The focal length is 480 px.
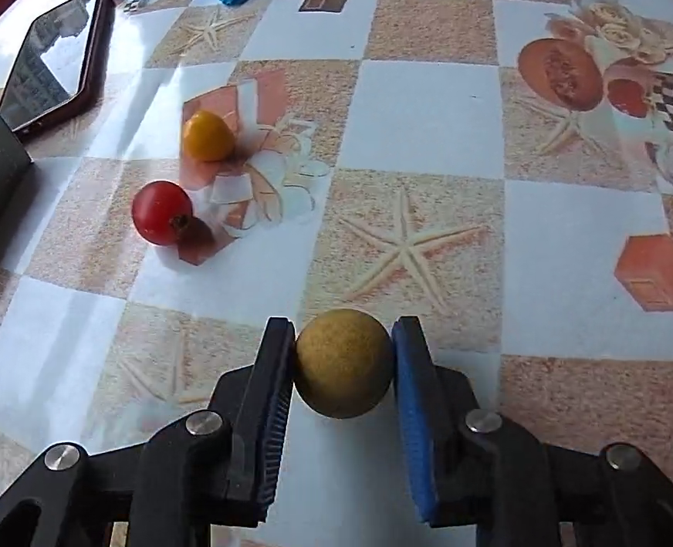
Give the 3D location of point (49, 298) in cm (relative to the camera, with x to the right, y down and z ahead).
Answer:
(-11.6, 1.3, 16.7)

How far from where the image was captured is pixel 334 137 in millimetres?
184

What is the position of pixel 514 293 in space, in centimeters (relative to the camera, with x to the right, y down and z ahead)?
(5.5, 0.7, 14.2)

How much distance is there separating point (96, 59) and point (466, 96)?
221 millimetres

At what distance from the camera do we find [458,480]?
74 mm

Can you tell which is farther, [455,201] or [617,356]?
[455,201]

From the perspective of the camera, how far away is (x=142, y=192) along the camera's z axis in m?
0.159

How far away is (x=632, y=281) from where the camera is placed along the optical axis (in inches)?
5.34

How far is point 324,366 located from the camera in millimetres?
109

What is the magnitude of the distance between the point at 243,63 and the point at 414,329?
16.9 cm

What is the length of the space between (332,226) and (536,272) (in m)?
0.071

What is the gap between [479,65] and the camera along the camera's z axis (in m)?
0.192

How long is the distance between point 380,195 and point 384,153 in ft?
0.066

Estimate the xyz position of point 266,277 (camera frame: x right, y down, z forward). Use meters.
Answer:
(-0.023, 0.001, 0.158)

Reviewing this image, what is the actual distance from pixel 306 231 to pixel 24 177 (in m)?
0.162

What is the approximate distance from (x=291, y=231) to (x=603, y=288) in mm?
108

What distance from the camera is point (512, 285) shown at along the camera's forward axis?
143 mm

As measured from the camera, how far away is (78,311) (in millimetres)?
163

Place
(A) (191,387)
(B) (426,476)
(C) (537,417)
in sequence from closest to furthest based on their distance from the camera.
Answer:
(B) (426,476), (C) (537,417), (A) (191,387)

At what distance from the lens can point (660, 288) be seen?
0.434 ft

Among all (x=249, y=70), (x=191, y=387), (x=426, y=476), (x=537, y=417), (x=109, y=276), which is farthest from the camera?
(x=249, y=70)

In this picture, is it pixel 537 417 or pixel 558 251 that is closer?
pixel 537 417
